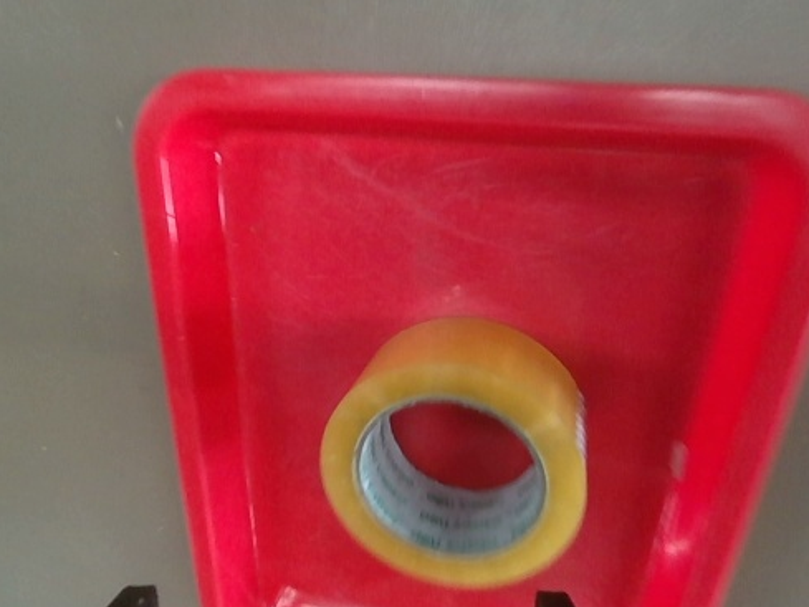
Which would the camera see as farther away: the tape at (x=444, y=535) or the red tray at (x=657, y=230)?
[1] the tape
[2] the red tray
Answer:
[1] the tape
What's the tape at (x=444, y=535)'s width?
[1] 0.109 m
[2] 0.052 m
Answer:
[1] 0.109 m
